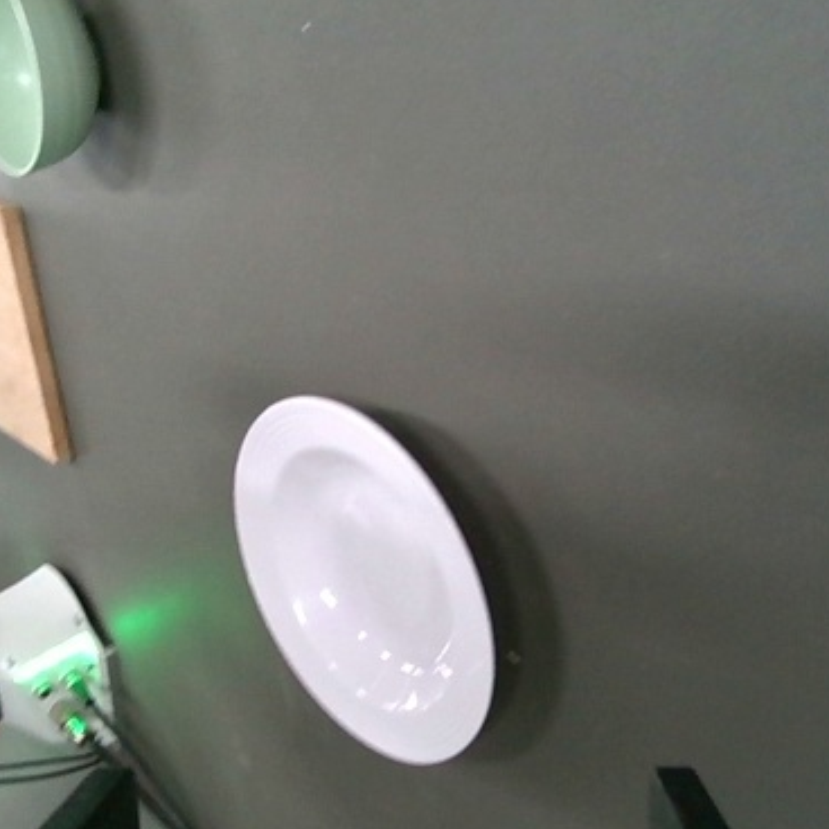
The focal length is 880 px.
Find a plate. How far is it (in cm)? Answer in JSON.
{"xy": [361, 566], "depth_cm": 51.6}
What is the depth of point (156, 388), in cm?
65.6
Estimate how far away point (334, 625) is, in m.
0.545
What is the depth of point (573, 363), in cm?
36.9
